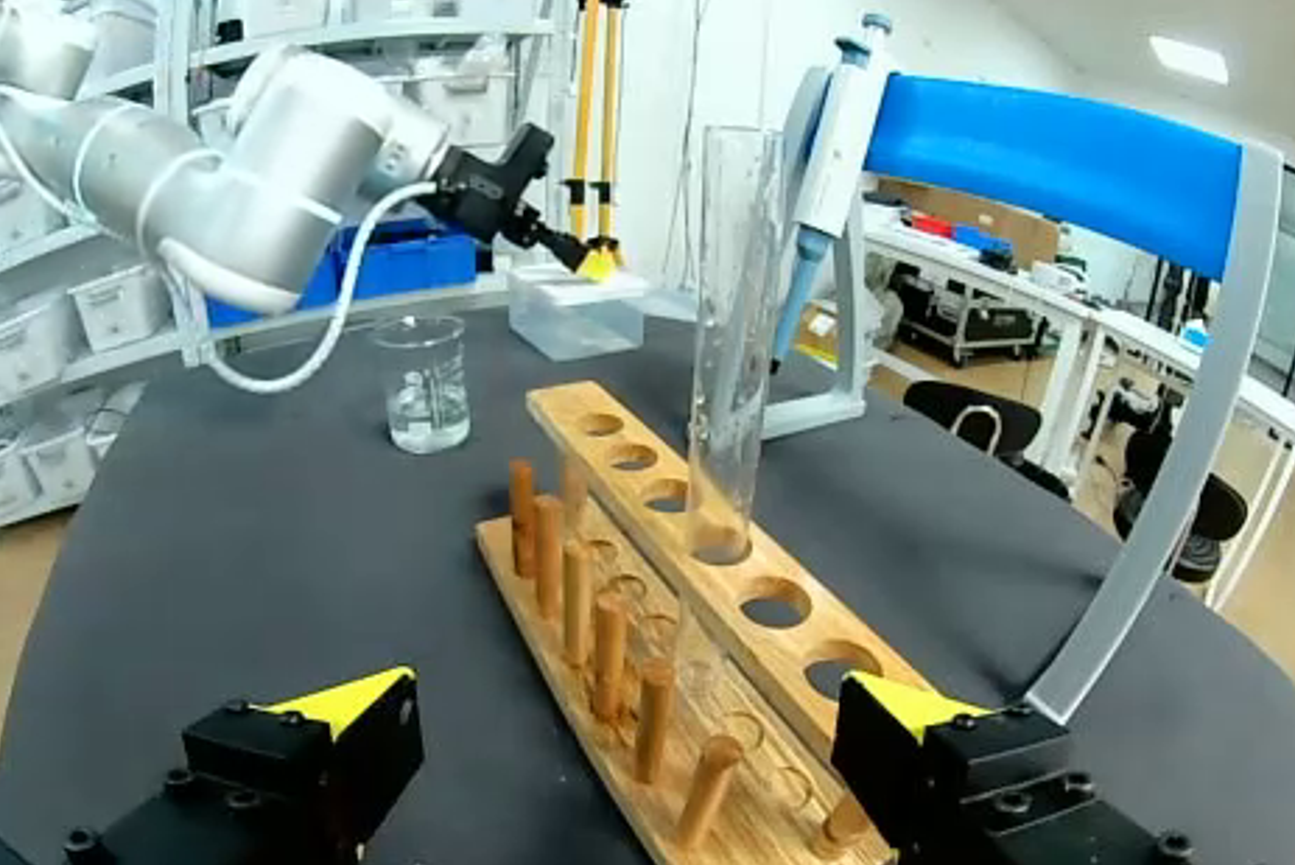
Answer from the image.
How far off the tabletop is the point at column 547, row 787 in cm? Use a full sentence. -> The point at column 547, row 787 is 0.0 centimeters above the tabletop.
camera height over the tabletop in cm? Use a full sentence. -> The camera is 20.2 centimeters above the tabletop.
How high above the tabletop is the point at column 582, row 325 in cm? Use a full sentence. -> The point at column 582, row 325 is 3.3 centimeters above the tabletop.
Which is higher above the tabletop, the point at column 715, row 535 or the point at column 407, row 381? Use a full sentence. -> The one that's higher is the point at column 715, row 535.
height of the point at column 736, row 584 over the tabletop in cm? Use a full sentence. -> Relative to the tabletop, the height of the point at column 736, row 584 is 8.4 centimeters.
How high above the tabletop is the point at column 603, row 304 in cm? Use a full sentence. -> Measured up from the tabletop, the point at column 603, row 304 is at 5.1 centimeters.
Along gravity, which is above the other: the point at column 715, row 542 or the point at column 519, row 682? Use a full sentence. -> The one that's higher is the point at column 715, row 542.
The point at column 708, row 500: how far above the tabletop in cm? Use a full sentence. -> Measured up from the tabletop, the point at column 708, row 500 is at 10.6 centimeters.
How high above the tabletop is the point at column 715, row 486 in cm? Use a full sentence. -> Relative to the tabletop, the height of the point at column 715, row 486 is 11.1 centimeters.
